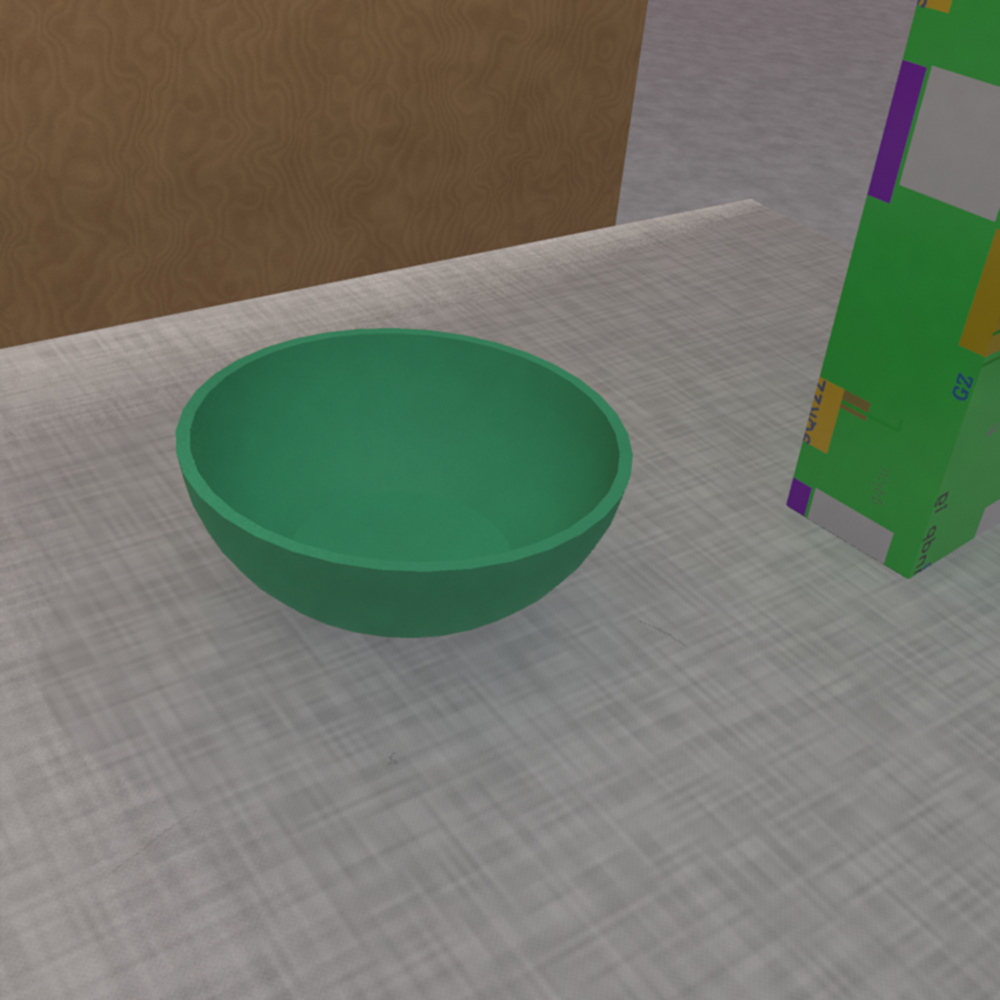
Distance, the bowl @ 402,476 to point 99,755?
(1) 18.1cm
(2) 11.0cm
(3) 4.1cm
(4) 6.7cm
(2)
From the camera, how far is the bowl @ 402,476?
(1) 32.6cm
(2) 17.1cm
(1)
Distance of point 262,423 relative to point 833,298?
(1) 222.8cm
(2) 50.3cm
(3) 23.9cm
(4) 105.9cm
(3)
